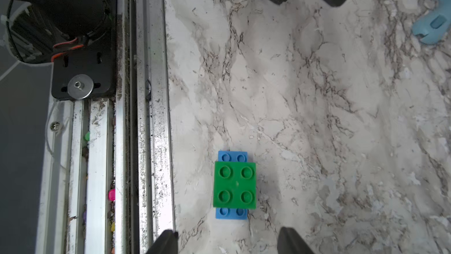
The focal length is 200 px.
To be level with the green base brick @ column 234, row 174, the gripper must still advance 5.5 cm.
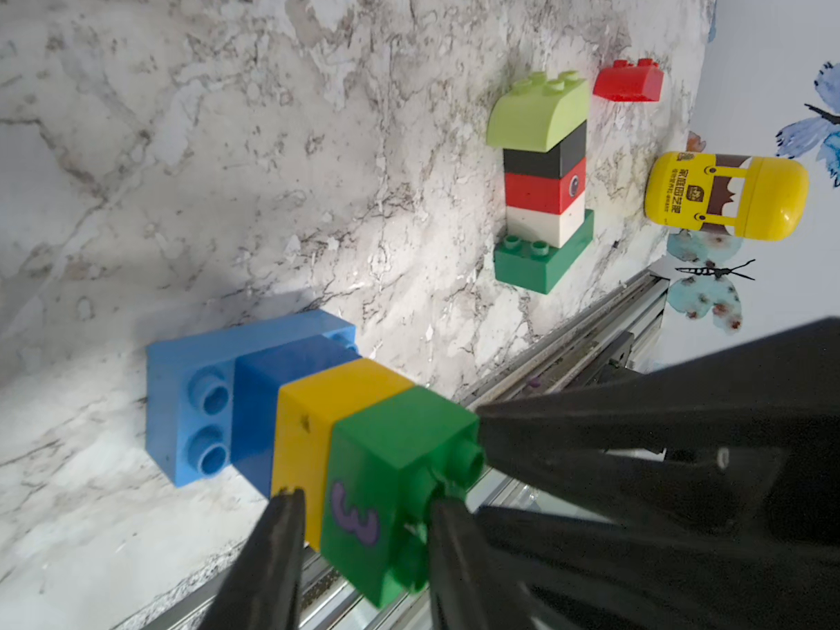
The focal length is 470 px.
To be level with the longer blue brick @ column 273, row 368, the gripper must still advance 3.8 cm.
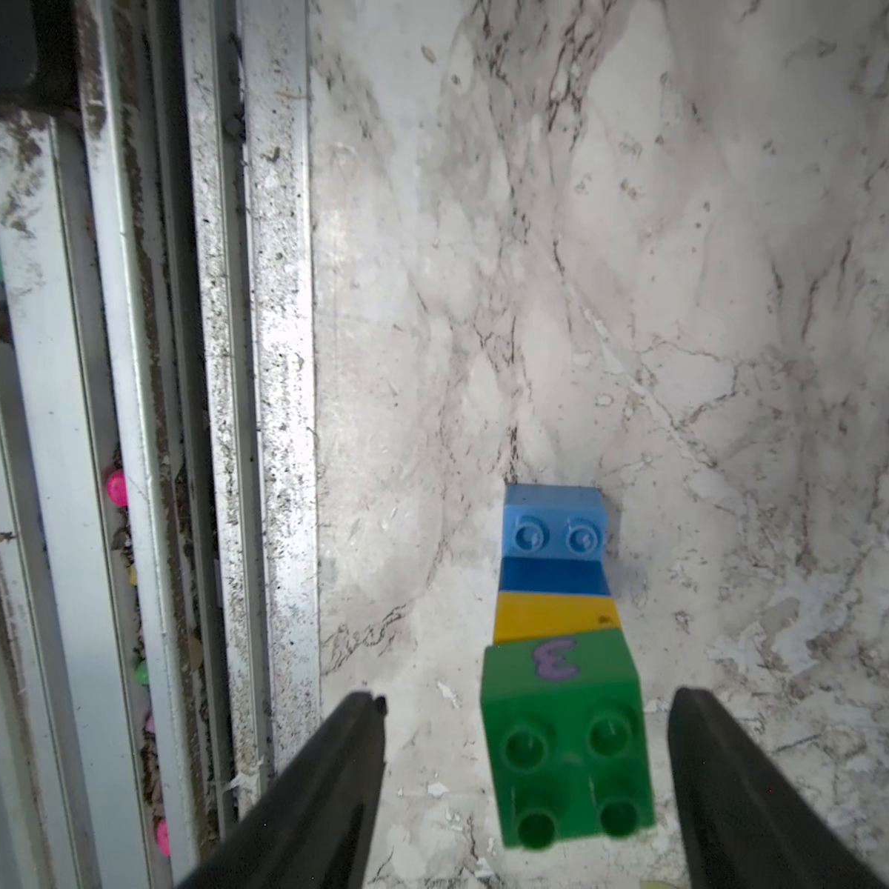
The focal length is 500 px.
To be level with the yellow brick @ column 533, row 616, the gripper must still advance 3.0 cm.
